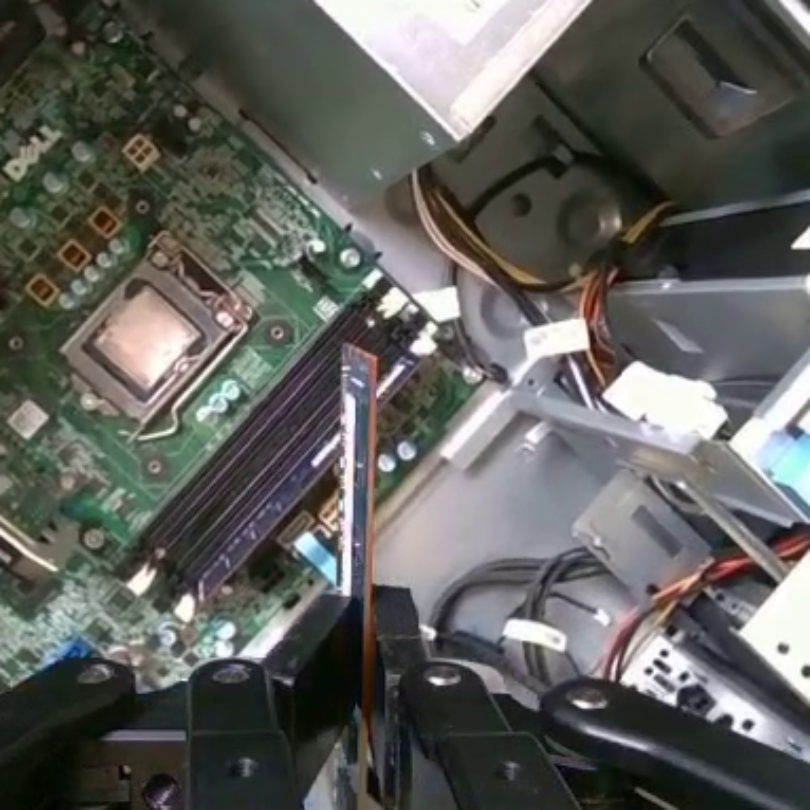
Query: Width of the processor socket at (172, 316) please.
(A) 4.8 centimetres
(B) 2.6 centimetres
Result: (A)
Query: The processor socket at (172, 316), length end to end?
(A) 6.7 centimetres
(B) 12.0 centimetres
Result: (A)
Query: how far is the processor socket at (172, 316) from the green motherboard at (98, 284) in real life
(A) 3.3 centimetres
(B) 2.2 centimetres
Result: (A)
